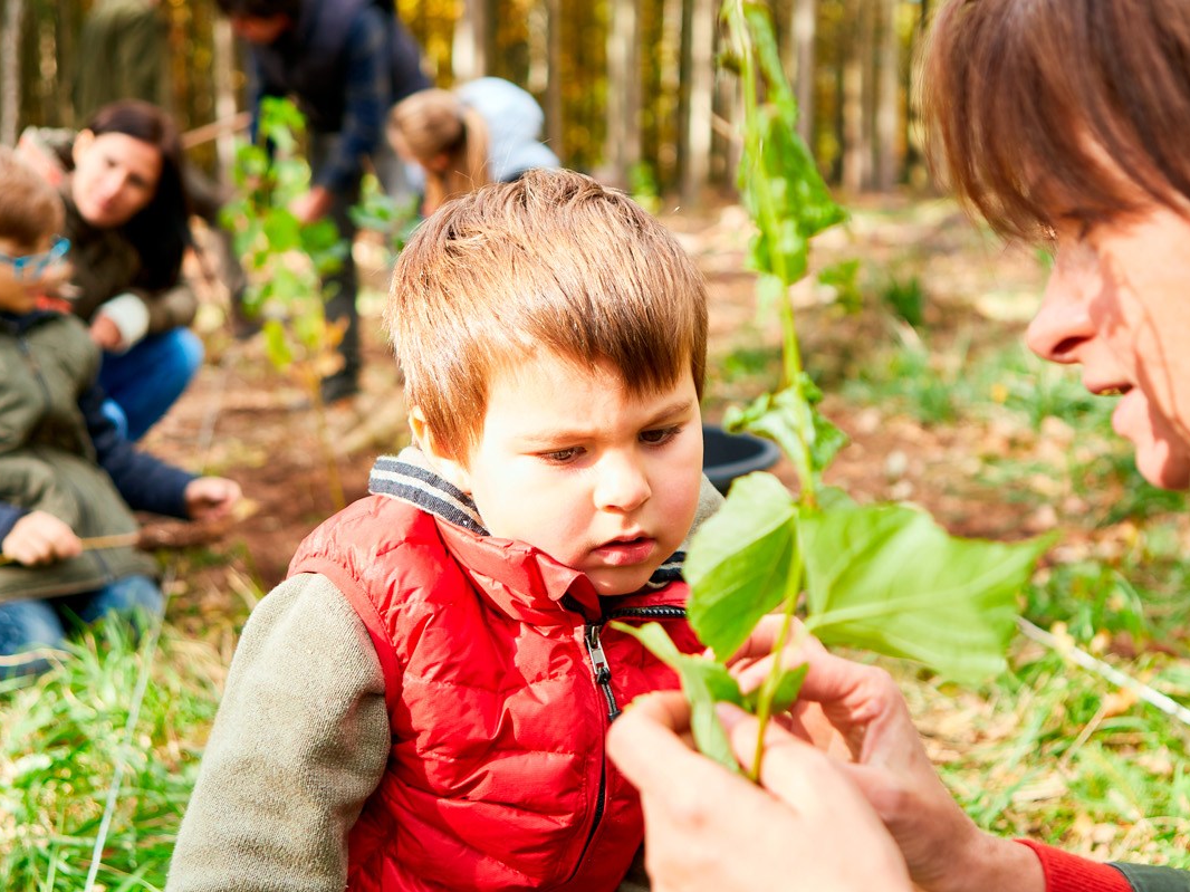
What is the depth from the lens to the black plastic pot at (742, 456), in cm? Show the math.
Opposite edges: (703, 455), (780, 455)
True span parallel to the image plane: about 21.0 cm
Span in the image = 780 - 703 = 77 px
Focal length: about 1090 px
Distance from the camera = focal length * true span / span in the image = 1090 * 21.0 / 77 = 297.3 cm
